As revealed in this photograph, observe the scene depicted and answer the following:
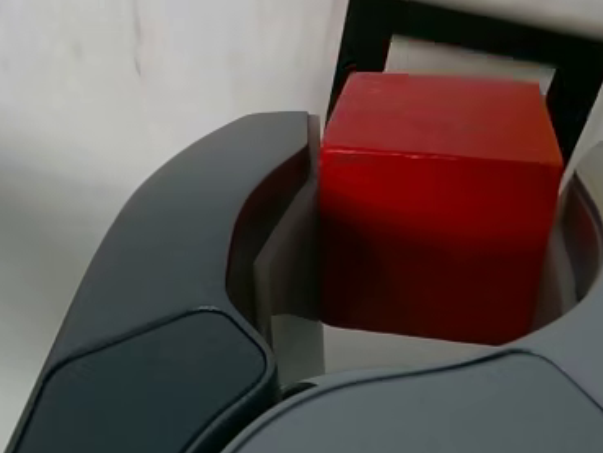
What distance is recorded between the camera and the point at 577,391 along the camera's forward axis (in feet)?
0.200

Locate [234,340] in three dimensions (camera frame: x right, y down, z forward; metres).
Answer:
(-0.008, 0.013, 0.072)

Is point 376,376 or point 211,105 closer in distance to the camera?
point 376,376

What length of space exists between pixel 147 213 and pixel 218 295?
2.1 cm

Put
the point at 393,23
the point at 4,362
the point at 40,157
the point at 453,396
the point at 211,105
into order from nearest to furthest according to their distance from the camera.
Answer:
1. the point at 453,396
2. the point at 393,23
3. the point at 211,105
4. the point at 40,157
5. the point at 4,362

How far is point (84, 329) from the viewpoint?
0.076 m

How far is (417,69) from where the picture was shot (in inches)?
9.31

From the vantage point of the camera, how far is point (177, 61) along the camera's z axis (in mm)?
247

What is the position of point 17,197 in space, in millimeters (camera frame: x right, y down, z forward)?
(-132, -14, 294)

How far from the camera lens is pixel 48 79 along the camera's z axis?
0.260 meters

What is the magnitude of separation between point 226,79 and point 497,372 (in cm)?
20.5

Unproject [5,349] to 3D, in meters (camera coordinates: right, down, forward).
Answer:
(-0.162, 0.067, 0.351)

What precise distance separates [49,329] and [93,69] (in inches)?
6.00

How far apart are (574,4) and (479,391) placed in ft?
0.641

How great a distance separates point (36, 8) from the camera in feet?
0.799

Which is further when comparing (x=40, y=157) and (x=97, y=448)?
(x=40, y=157)

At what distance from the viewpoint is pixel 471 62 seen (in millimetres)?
232

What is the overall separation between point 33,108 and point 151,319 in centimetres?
22.3

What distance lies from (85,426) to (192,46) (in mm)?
200

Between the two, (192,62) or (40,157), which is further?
(40,157)

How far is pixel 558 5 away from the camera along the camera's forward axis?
0.217 metres

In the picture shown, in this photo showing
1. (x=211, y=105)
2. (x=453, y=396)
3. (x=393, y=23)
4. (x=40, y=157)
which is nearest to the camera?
(x=453, y=396)

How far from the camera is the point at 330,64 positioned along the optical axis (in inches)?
9.42
